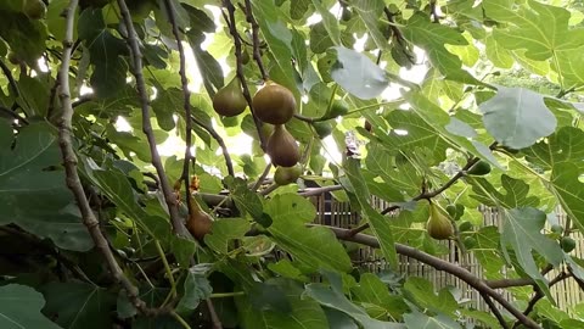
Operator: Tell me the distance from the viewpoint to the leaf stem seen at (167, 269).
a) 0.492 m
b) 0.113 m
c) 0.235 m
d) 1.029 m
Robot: d)
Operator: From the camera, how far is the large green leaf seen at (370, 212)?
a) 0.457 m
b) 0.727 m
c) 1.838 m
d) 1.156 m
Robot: d)
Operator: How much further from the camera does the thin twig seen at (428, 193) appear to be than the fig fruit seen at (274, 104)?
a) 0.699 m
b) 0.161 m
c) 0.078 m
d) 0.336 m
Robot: d)
